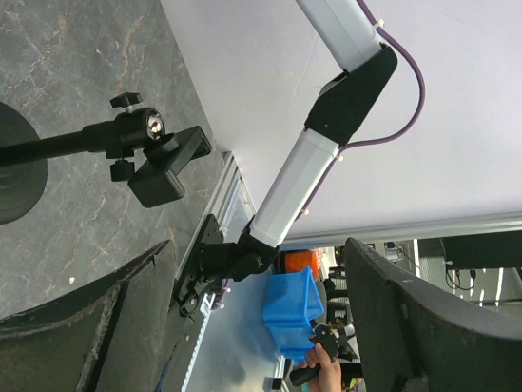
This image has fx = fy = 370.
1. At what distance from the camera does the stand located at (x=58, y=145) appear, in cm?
28.2
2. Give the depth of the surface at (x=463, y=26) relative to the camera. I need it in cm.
63.5
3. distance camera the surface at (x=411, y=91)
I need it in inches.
28.3
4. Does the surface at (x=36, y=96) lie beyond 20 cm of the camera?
Yes.
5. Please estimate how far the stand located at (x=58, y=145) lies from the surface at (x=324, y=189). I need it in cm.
69.4
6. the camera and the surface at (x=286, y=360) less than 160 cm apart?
Yes.
